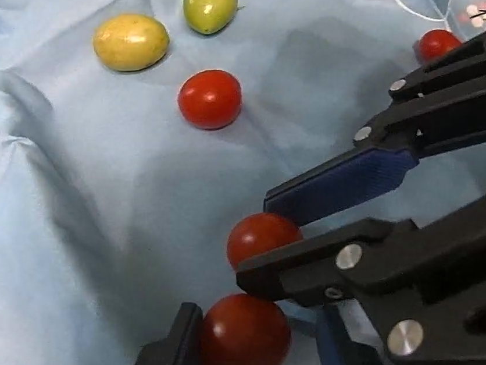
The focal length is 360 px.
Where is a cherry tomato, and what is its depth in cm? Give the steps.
Pixel: (264, 231)
Edge pixels: (226, 250), (290, 220)
Apparent span = √((290 − 226)² + (250 − 220)²) = 71 px
Physical span ≈ 2.5 cm
Depth = focal length × physical span / apparent span = 360 × 2.5 / 71 = 12.7 cm
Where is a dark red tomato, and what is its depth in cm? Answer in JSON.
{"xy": [245, 331], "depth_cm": 10.7}
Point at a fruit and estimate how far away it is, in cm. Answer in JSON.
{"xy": [125, 42], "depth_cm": 16.6}
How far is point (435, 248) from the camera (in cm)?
6.3
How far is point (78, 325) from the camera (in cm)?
11.2
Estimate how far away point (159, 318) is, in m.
0.128
